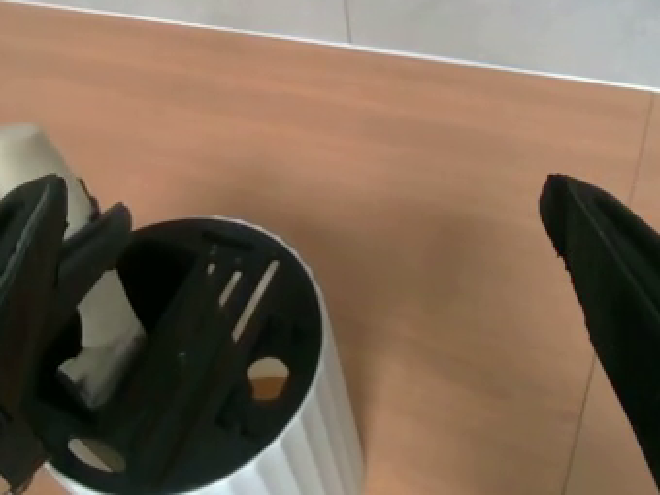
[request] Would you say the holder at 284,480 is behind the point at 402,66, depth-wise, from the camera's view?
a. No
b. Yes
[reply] a
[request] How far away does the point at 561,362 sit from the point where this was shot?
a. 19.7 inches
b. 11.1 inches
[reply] a
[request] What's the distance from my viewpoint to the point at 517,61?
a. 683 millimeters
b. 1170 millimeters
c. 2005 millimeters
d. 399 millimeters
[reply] a
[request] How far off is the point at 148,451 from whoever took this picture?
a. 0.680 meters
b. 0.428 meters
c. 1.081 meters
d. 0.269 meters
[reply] d
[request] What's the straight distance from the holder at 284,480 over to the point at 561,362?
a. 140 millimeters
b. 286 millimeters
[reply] b
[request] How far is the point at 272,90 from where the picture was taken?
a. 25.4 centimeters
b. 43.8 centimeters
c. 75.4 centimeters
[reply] c
